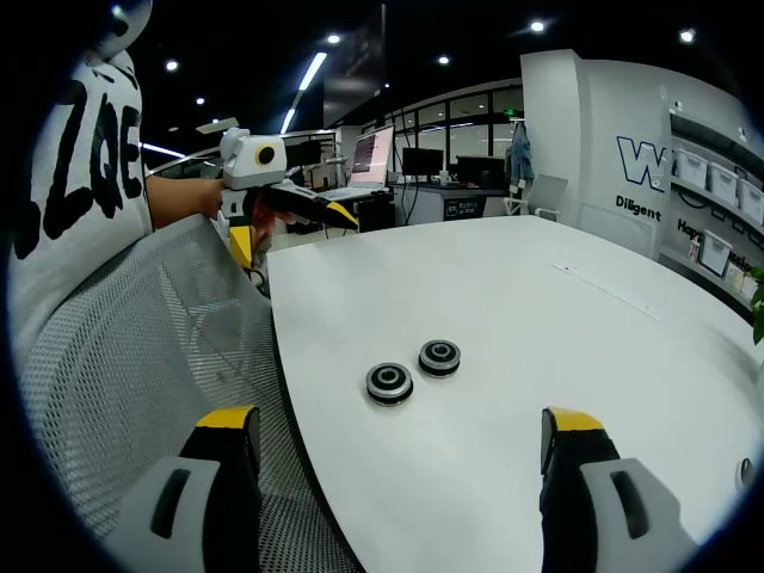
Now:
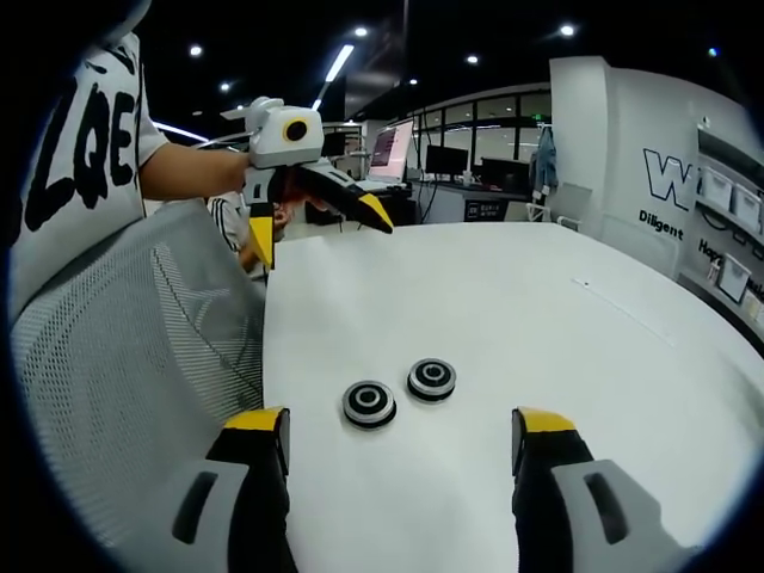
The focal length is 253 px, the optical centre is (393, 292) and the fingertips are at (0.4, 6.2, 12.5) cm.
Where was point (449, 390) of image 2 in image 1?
[455, 365]
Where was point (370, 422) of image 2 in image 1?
[392, 397]
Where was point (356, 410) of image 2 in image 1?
[379, 387]
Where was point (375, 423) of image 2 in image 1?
[396, 398]
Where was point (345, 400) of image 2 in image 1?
[368, 379]
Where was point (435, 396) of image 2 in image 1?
[444, 371]
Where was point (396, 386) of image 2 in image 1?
[410, 364]
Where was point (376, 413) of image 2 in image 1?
[396, 389]
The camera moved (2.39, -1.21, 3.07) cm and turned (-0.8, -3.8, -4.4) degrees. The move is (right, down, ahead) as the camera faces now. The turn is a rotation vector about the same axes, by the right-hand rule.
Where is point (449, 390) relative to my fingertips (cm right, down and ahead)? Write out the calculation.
Match in image 1: (455, 365)
Lens distortion: too large to triangulate
Depth by eye ≈ 20.7 cm
Right of the camera ≈ 4.9 cm
Down from the camera ≈ 8.6 cm
From the fingertips = (right, down, depth) - fingertips = (4.9, 8.6, 20.7) - (0.4, 6.2, 12.5) = (4.5, 2.4, 8.2) cm
Is that point where the fingertips would close? no
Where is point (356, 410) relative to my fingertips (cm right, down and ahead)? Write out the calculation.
Match in image 1: (379, 387)
Lens distortion: small
Corrected for the turn = (379, 387) rotated by (0.8, 3.8, 4.4) degrees = (389, 382)
Parallax in x = 389 - 356 = 33 px
Pixels from centre = 389 - 393 = -4 px
Depth = (focal length · move right - pixels from centre · move ahead) / parallax = (253 · 2.39 - (-4) · 3.07) / 33 = (604.67 - (-12.28)) / 33 = 616.95 / 33 = 18.7 cm
Right of the camera ≈ -3.0 cm
Down from the camera ≈ 9.4 cm
From the fingertips = (right, down, depth) - fingertips = (-3.0, 9.4, 18.7) - (0.4, 6.2, 12.5) = (-3.4, 3.2, 6.2) cm
Is that point where the fingertips would close? no
